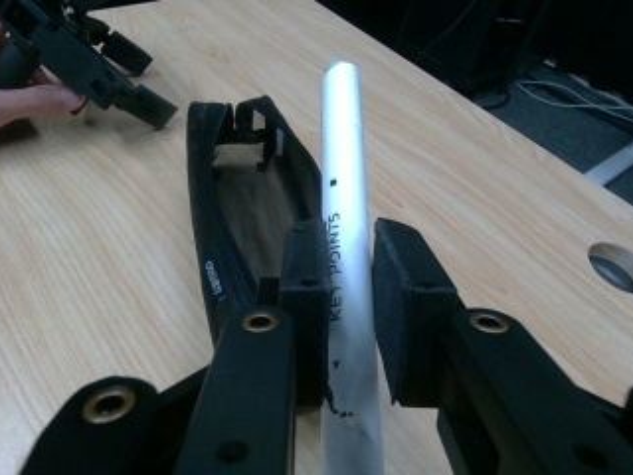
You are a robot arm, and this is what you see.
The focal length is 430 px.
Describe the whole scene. Black gripper jaws reach over a light wood-grain table, with a white printed tube standing up between them. Behind it is a hollow black object, and at the upper left a hand is next to another black device. Cables lie on the dark floor past the edge of the table.
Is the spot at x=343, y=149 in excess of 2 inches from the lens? Yes.
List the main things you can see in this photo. Gripper jaws, white tube, open black object, another black device, a hand, wooden table, cables
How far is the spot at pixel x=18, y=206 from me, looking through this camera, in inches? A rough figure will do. About 11 inches.
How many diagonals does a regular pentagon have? A regular pentagon has five diagonals.
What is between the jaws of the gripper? A white tube with black lettering
